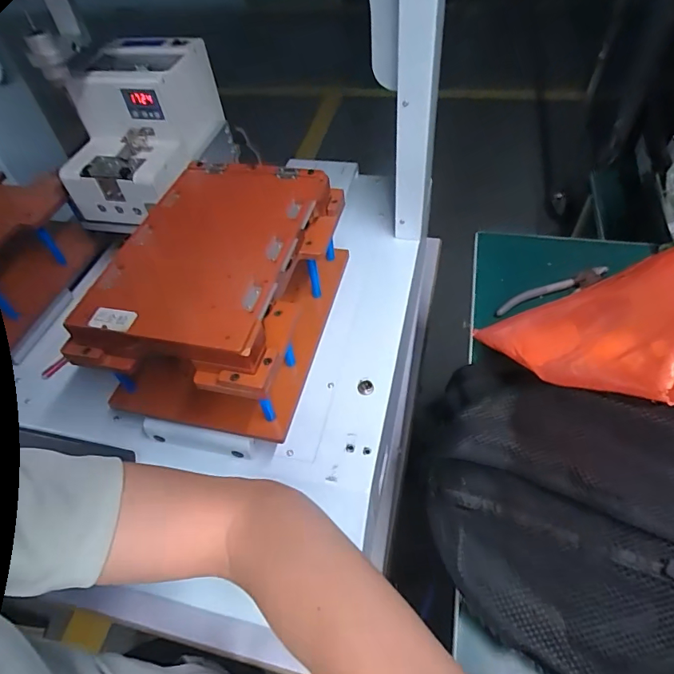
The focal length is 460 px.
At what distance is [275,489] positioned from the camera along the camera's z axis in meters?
0.321

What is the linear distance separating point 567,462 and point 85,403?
531mm

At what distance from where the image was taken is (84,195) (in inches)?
22.03

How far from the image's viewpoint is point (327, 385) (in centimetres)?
52.5

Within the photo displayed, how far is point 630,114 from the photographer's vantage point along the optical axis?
1.537 metres

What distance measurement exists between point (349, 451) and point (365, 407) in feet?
0.180

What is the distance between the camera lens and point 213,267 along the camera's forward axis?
1.399ft

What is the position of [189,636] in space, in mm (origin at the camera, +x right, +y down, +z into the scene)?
(-179, 365, 560)

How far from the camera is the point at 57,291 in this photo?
1.993 ft

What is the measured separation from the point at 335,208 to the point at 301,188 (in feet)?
0.167

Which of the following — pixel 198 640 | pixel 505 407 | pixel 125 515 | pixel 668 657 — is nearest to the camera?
pixel 125 515

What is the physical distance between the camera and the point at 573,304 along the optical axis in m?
0.393

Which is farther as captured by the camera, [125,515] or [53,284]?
[53,284]

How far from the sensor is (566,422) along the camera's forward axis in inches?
15.99

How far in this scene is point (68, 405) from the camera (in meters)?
0.552

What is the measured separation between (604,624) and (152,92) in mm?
655

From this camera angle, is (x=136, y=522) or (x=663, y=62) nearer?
(x=136, y=522)

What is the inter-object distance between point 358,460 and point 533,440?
0.545ft

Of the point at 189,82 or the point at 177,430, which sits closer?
the point at 177,430

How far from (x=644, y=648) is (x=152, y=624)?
0.521m

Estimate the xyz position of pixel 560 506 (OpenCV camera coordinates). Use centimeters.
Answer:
(18.6, 14.2, 38.5)

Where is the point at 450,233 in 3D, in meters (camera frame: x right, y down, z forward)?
(0.429, -0.389, 1.735)

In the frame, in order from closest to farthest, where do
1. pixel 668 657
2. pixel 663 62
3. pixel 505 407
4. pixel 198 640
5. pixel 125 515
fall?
pixel 125 515 → pixel 668 657 → pixel 505 407 → pixel 198 640 → pixel 663 62
